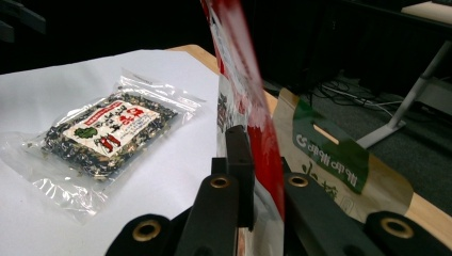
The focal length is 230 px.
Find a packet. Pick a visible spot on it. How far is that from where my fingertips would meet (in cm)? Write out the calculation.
Where the fingertips would meet: pixel (243, 146), depth ≈ 11.2 cm
Packet: pixel (73, 159), depth ≈ 33.1 cm
Forward = object depth − fingertip depth = 33.1 − 11.2 = 21.9 cm
Right of the fingertips ≈ -22.8 cm
Down from the fingertips ≈ 3.6 cm
Distance = √(forward² + right² + down²) = √(21.9² + (-22.8)² + 3.6²) = 31.8 cm
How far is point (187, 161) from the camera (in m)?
0.355
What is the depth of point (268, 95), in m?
0.546
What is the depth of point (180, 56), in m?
0.642
